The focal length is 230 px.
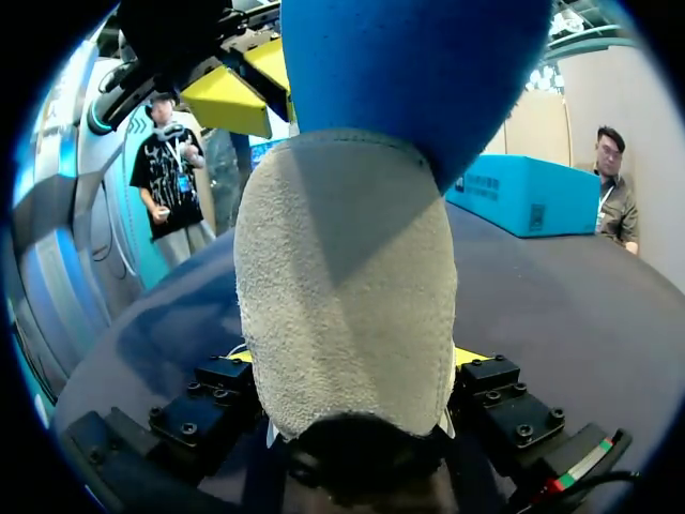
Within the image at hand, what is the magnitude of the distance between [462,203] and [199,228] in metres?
1.38

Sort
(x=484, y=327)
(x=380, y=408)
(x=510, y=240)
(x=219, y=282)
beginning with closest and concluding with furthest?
(x=380, y=408) → (x=484, y=327) → (x=219, y=282) → (x=510, y=240)

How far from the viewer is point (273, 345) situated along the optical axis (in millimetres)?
53

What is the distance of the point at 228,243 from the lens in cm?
43.6

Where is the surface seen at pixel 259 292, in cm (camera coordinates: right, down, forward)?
(-2.6, 0.8, 5.5)

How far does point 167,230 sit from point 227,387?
133.0 cm

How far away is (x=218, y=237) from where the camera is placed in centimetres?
49.9

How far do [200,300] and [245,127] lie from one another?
9.46 inches

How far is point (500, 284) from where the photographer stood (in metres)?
0.20

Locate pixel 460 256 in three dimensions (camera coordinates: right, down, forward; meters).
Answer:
(0.135, -0.009, 0.274)

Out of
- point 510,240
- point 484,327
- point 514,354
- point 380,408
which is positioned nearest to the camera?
point 380,408

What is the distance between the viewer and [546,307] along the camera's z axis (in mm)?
154

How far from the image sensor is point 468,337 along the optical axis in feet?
0.48

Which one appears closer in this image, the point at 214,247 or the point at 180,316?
the point at 180,316

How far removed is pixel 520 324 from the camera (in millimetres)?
145

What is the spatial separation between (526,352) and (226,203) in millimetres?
2573

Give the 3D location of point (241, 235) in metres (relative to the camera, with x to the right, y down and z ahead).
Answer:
(-0.033, -0.008, 0.057)

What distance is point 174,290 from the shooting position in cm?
25.2

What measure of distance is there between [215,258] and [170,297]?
0.13 meters

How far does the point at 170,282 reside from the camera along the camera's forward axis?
0.28 metres

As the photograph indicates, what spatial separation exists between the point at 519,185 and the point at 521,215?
0.05 metres

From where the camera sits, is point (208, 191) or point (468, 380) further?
point (208, 191)

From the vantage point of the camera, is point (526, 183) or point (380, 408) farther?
point (526, 183)
